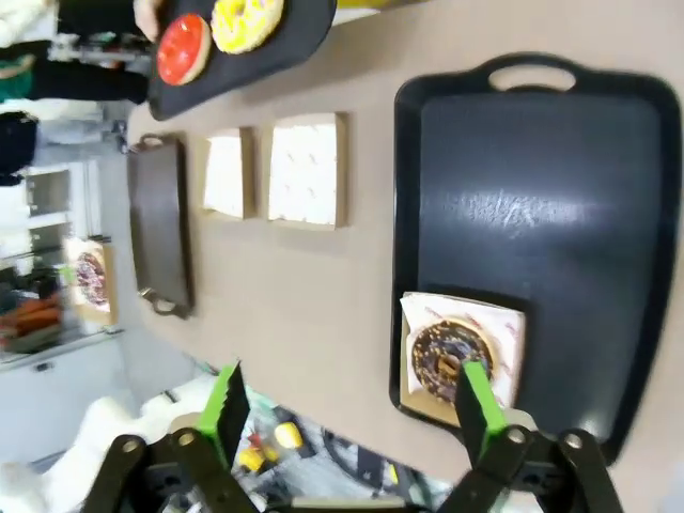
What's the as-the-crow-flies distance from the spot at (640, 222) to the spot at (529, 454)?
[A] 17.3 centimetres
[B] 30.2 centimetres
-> B
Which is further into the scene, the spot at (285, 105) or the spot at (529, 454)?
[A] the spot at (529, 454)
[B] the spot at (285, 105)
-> B
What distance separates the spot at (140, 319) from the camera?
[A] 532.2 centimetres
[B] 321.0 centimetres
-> B
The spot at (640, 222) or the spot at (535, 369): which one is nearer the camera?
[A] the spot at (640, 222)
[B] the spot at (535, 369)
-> A
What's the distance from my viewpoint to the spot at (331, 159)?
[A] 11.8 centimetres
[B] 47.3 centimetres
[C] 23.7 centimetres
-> B
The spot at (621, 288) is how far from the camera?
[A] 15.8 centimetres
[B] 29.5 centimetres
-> B
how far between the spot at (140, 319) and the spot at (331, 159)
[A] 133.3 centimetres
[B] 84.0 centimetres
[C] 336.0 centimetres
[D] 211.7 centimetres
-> C
